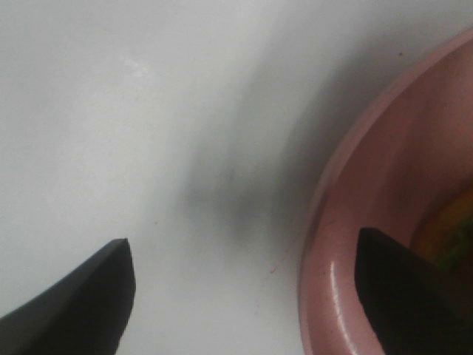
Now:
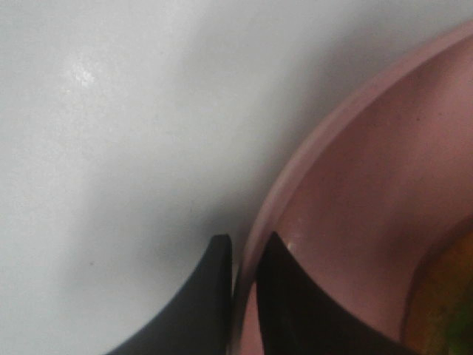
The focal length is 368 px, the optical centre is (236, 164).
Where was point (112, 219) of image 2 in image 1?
[169, 187]
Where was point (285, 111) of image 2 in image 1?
[298, 95]
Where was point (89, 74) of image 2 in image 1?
[150, 76]
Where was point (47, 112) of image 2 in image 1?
[120, 106]
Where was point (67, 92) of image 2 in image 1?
[134, 90]
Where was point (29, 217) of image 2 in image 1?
[108, 187]
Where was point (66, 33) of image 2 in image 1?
[133, 48]
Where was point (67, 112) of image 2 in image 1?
[135, 105]
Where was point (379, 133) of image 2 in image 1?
[375, 109]
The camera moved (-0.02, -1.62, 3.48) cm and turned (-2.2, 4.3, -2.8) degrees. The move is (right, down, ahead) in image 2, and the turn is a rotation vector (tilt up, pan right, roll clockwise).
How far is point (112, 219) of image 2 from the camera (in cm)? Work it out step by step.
Match in image 1: (169, 187)
Lens distortion: small
Without the rotation = (169, 187) rotated by (2.2, -4.3, 2.8) degrees = (139, 169)
Disparity in y = 169 - 219 = -50 px
Pixels from centre = 169 - 164 = 5 px
Depth = (focal length * move down - pixels from centre * move ahead) / disparity = (368 * (-1.62) - 5 * 3.48) / (-50) = (-596.16 - 17.4) / (-50) = -613.56 / (-50) = 12.3 cm
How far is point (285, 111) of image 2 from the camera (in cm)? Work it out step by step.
Match in image 1: (298, 95)
Lens distortion: small
Without the rotation = (298, 95) rotated by (2.2, -4.3, 2.8) degrees = (274, 83)
Disparity in y = 83 - 111 = -28 px
Pixels from centre = 83 - 164 = -81 px
Depth = (focal length * move down - pixels from centre * move ahead) / disparity = (368 * (-1.62) - (-81) * 3.48) / (-28) = (-596.16 - (-281.88)) / (-28) = -314.28 / (-28) = 11.2 cm
